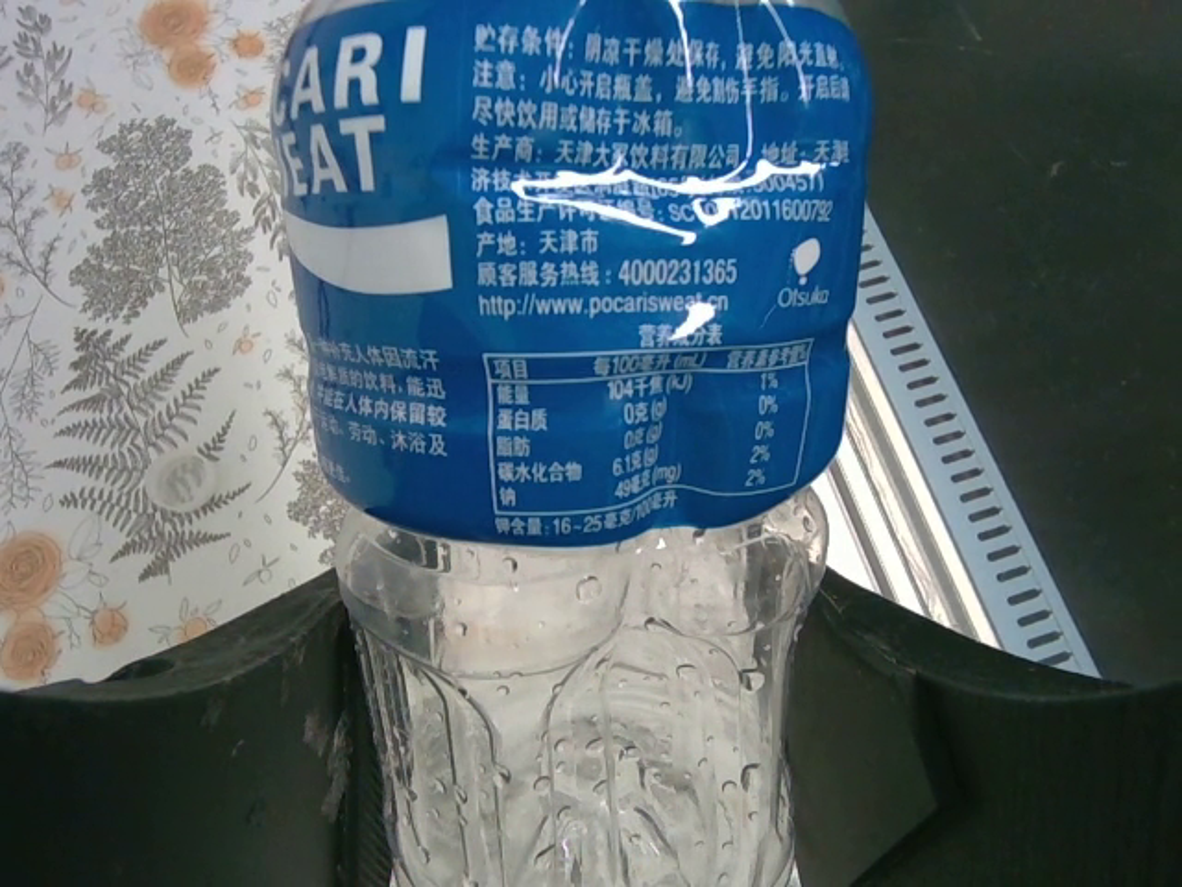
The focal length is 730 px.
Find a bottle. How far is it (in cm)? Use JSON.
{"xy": [573, 217], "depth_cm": 6.2}
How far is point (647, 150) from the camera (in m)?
0.063
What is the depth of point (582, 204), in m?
0.062
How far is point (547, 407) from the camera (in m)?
0.066
